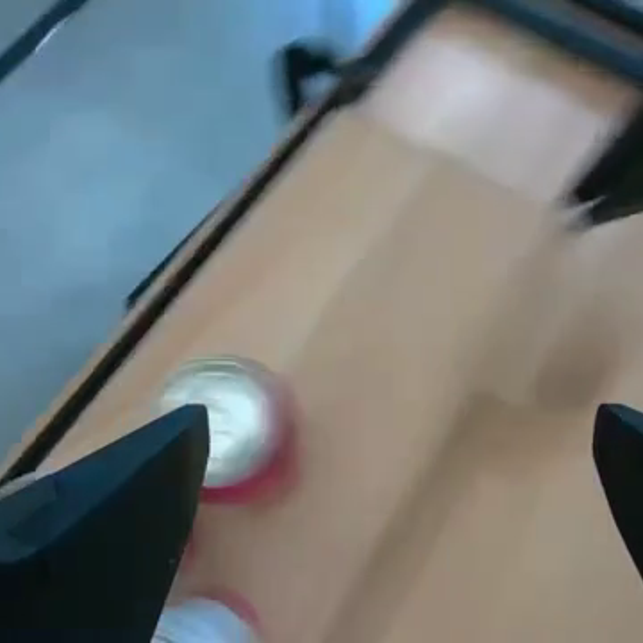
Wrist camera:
Work out how far the gripper fingertips are from the can at (225,383).
A) 533 mm
B) 283 mm
C) 80 mm
D) 150 mm
D) 150 mm
